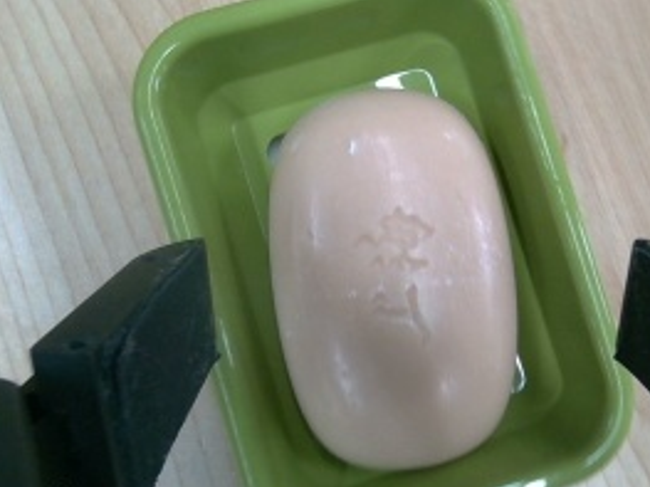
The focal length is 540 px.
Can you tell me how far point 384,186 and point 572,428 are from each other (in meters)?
0.074

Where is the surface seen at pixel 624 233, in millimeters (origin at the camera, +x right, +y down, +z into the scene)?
(90, -3, 152)

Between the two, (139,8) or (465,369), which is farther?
(139,8)

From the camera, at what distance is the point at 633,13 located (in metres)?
0.157

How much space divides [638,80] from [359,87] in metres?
0.087

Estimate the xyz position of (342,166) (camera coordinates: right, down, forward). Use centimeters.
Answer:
(0.4, -1.7, 12.0)

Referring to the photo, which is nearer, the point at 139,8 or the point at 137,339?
the point at 137,339

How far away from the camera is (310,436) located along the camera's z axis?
13.6cm

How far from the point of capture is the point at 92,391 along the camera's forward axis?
6.6cm

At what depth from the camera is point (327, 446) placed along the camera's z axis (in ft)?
0.408

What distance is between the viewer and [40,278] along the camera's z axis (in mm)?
159

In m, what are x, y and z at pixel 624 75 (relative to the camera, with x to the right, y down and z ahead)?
(0.092, -0.052, 0.155)

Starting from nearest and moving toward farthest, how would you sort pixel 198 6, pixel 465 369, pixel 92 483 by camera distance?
pixel 92 483, pixel 465 369, pixel 198 6

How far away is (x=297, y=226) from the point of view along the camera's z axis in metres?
0.121

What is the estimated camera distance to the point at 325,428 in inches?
4.82

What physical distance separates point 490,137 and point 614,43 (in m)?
0.057

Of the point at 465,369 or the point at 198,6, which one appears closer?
the point at 465,369

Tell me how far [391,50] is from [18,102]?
0.107 metres

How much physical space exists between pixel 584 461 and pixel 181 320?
0.093 metres

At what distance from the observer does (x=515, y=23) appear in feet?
0.409

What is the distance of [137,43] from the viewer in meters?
0.164

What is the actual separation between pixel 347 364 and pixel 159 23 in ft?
0.376

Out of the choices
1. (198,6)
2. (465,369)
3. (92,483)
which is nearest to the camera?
(92,483)
